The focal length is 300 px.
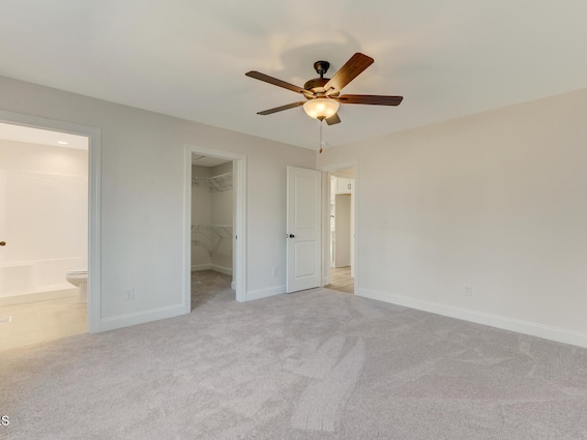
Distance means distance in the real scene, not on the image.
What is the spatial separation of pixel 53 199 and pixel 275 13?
491 cm

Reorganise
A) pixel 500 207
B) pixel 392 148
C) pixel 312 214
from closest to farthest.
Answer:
pixel 500 207 → pixel 392 148 → pixel 312 214

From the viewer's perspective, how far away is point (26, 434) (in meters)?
1.77

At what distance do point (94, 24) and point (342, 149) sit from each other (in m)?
3.71

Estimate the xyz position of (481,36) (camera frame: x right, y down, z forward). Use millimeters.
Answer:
(1315, -1275, 2041)

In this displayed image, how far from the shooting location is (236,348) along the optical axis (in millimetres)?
2868

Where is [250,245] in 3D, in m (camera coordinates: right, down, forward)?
(-0.65, 0.39, 4.60)

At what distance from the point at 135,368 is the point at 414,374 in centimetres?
226

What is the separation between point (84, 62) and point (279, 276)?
11.8 feet

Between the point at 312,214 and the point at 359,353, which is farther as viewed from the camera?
the point at 312,214

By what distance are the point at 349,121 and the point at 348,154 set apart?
113 centimetres

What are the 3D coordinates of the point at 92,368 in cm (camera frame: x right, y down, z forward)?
(-164, 121, 254)

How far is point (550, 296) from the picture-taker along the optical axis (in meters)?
3.00

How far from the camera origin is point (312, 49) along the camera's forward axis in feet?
7.38

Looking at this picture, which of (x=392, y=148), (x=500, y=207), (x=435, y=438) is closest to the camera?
(x=435, y=438)

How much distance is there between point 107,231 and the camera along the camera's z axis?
3.37 m

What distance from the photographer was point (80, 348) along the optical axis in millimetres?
2920

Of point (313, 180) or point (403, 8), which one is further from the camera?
point (313, 180)

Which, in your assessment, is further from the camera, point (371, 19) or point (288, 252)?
point (288, 252)

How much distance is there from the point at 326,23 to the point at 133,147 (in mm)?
2634

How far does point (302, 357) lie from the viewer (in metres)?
2.66

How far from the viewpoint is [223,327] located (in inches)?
135

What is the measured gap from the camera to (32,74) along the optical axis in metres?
2.79
